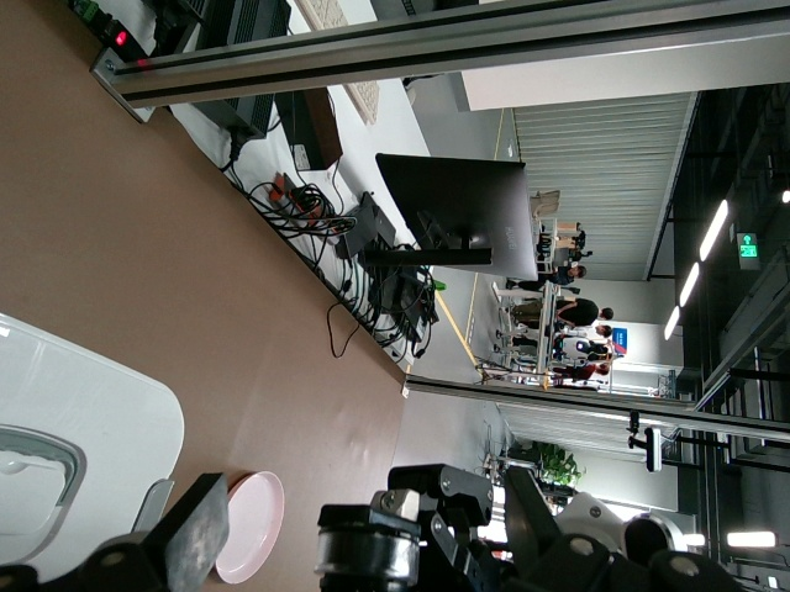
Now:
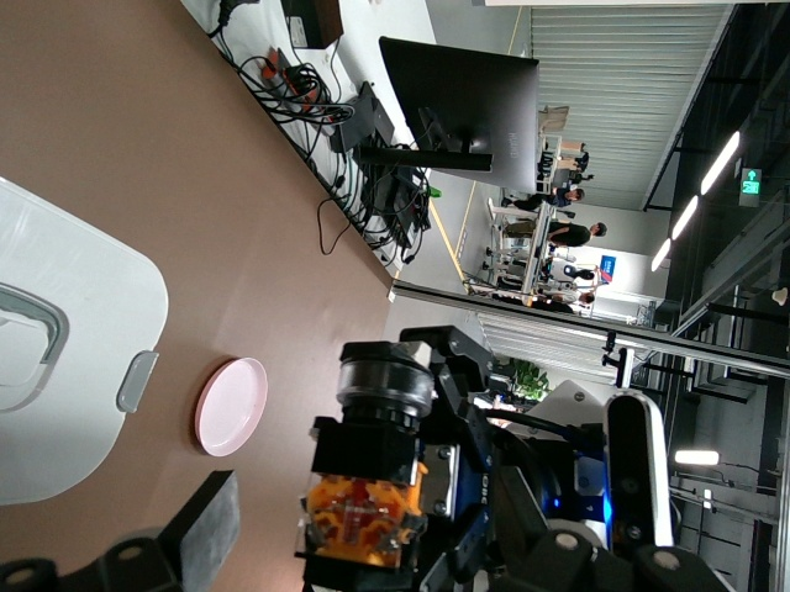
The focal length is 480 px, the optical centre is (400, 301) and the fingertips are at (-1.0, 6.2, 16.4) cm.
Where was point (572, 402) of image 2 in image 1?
[588, 519]
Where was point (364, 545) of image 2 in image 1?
out of view
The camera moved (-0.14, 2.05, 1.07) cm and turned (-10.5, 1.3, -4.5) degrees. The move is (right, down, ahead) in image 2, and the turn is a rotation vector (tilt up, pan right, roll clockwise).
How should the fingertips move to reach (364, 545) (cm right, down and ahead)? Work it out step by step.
Same point in image 1: out of view, so can't triangulate
Estimated depth ≈ 14.8 cm
Right of the camera = (x − centre x) × depth ÷ focal length = (364 − 400) × 14.8 ÷ 480 = -1.1 cm
Down from the camera = (y − centre y) × depth ÷ focal length = (545 − 301) × 14.8 ÷ 480 = 7.5 cm
From the fingertips = (right, down, depth) − fingertips = (-1.1, 7.5, 14.8) − (-1.0, 6.2, 16.4) = (-0.1, 1.3, -1.6) cm
Would closing now pinch that exact spot? maybe
